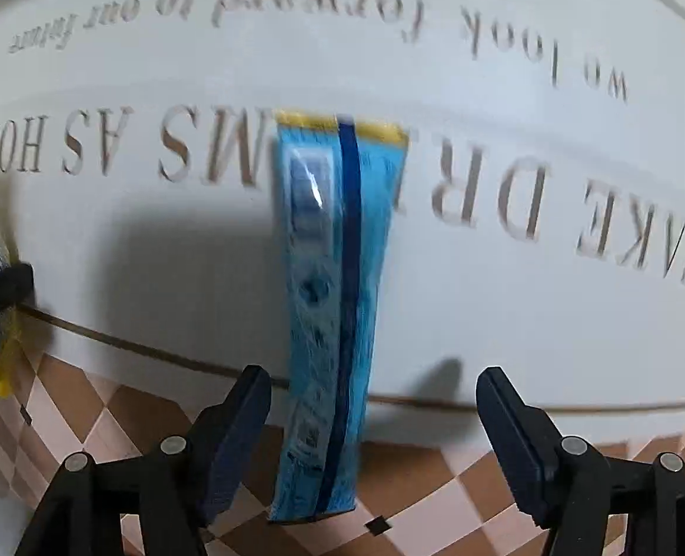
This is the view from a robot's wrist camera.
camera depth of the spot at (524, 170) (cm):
11.3
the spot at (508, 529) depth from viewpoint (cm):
15.7
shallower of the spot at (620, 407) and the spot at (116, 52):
spot at (116, 52)
